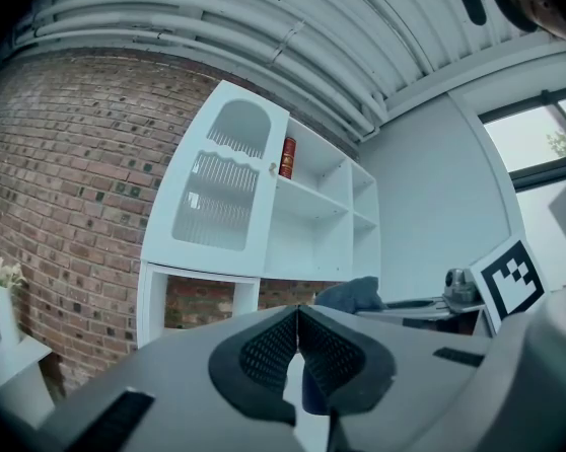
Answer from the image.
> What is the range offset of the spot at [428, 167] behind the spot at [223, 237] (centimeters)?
Approximately 44.7 cm.
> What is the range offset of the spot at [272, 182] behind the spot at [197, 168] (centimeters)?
Approximately 9.6 cm.
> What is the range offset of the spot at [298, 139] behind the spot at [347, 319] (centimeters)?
Approximately 60.1 cm.
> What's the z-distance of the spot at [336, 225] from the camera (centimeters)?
Approximately 71.7 cm.
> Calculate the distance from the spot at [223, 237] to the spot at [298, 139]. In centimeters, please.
Approximately 58.4 cm.
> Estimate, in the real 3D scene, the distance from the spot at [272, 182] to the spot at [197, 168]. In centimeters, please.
Approximately 21.6 cm.
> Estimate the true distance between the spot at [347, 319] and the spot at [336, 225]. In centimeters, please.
Approximately 67.8 cm.
